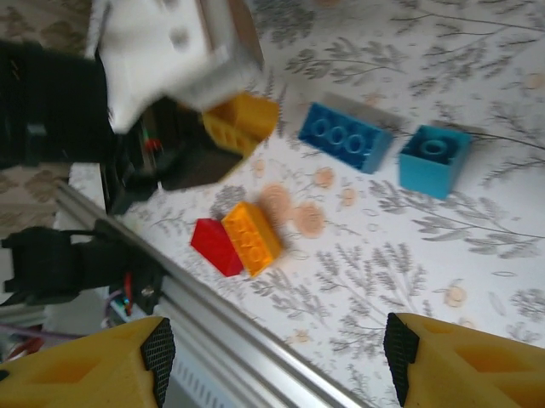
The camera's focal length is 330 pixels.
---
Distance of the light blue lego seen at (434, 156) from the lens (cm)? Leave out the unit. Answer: 19.8
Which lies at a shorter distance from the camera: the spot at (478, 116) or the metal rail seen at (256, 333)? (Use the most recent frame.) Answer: spot at (478, 116)
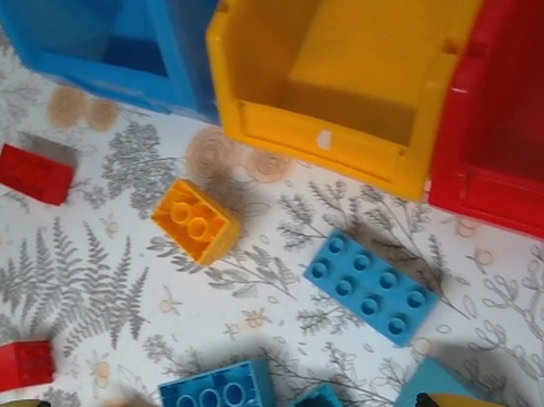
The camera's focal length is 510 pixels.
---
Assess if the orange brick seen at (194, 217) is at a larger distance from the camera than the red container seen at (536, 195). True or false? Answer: True.
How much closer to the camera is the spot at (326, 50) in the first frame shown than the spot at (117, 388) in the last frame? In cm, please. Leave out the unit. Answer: 5.7
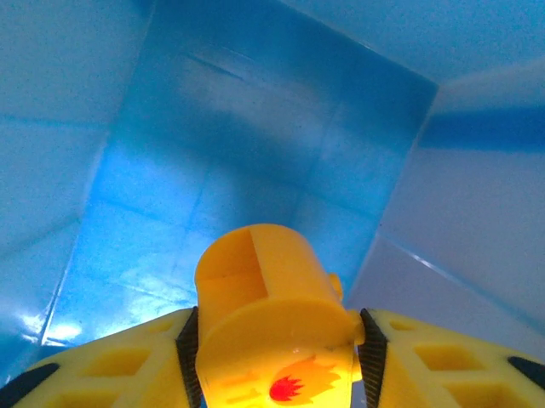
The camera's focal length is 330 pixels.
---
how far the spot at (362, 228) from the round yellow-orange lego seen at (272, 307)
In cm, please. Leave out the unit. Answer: 9.7
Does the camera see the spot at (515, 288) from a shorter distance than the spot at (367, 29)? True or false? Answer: True.
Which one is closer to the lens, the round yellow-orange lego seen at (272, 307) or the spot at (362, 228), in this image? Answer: round yellow-orange lego seen at (272, 307)
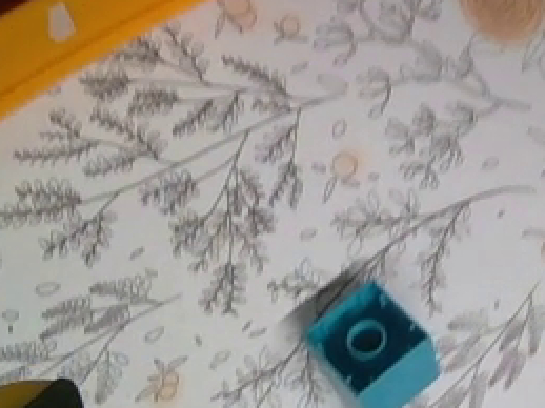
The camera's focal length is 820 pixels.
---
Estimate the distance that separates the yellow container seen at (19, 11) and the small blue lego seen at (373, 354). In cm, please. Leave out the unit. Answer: 15.1
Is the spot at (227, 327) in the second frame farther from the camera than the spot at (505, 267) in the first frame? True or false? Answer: True.
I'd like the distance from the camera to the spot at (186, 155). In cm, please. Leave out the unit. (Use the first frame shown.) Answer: 18.7
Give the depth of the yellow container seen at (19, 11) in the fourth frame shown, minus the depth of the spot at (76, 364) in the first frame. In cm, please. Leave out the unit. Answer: 16.5
